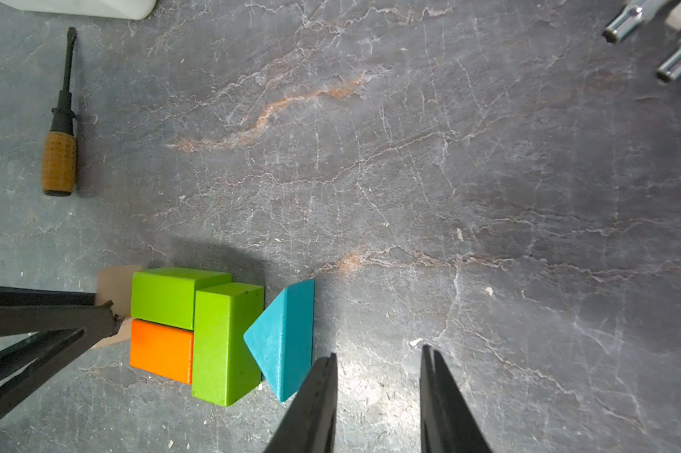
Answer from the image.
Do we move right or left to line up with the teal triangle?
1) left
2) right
1
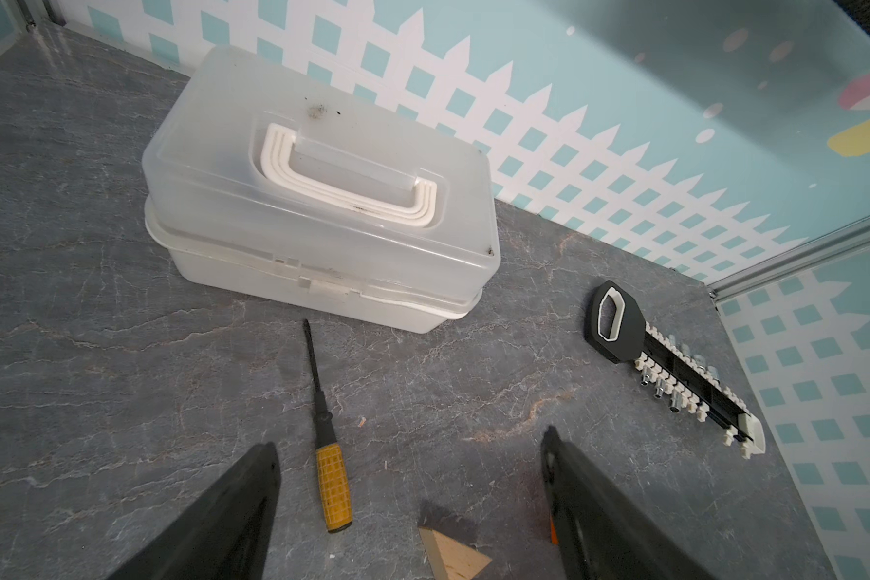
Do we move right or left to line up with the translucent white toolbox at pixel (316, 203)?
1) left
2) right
1
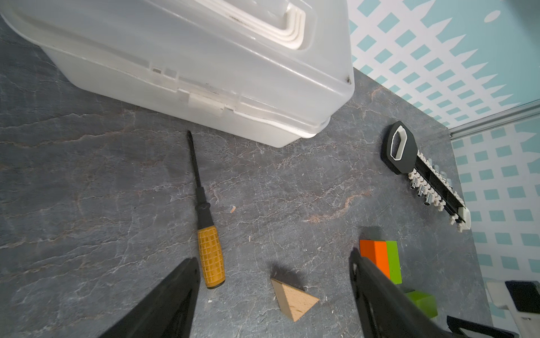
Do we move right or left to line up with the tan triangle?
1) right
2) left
1
